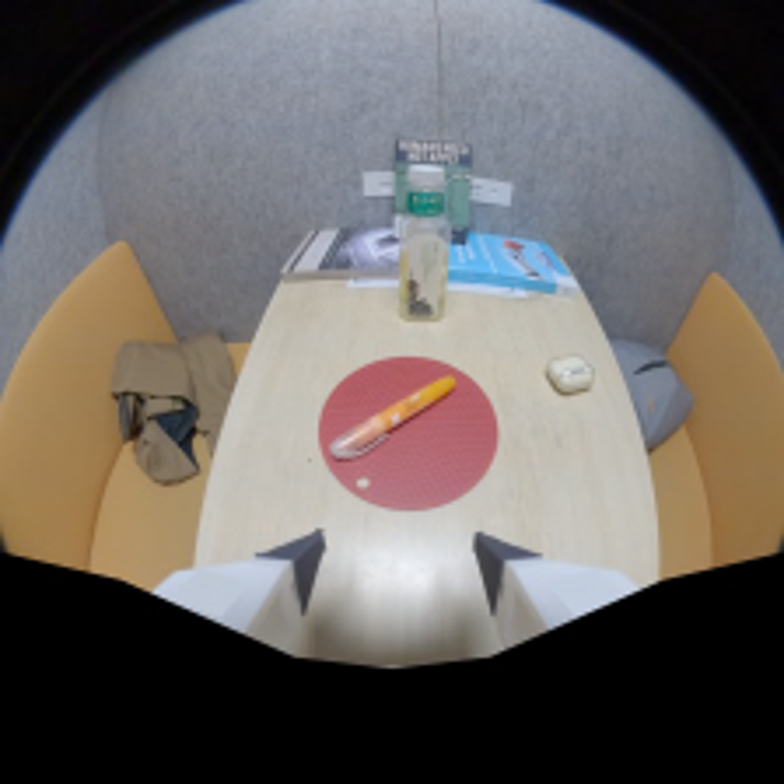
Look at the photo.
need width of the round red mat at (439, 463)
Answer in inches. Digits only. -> 6.6
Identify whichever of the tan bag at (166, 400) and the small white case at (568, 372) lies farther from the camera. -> tan bag
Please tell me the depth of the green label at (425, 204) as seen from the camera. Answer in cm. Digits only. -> 27.9
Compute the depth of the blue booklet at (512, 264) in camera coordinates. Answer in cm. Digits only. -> 46.9
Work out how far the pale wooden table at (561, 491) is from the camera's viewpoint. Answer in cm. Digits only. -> 24.2
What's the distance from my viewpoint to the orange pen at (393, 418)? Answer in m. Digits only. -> 0.275
